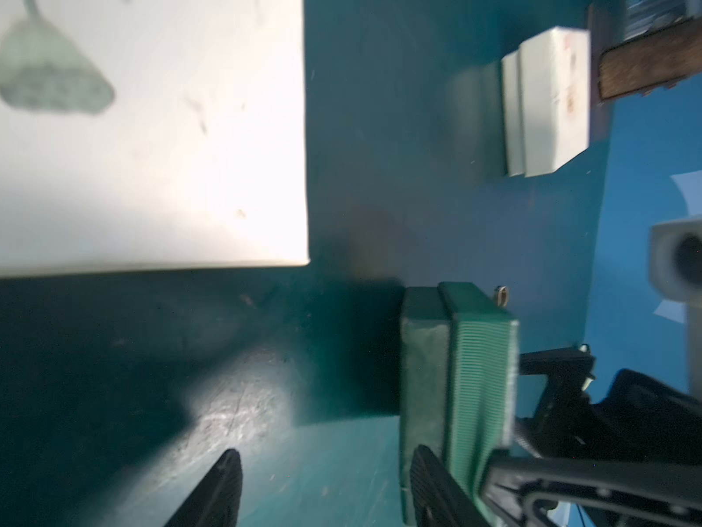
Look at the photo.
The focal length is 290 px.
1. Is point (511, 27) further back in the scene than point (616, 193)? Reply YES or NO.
NO.
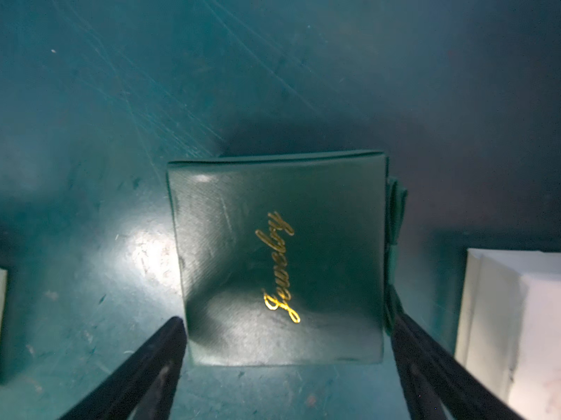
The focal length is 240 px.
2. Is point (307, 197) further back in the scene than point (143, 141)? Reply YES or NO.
NO.
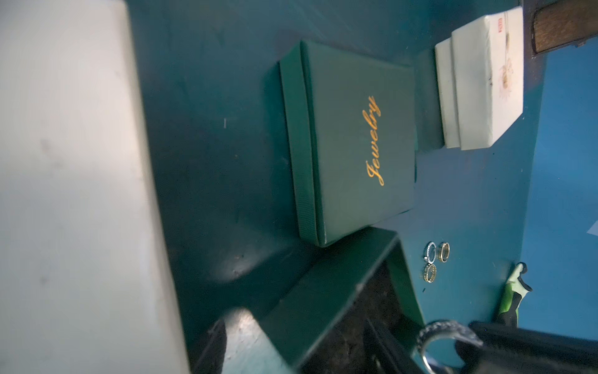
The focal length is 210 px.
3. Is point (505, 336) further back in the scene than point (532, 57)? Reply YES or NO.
NO.
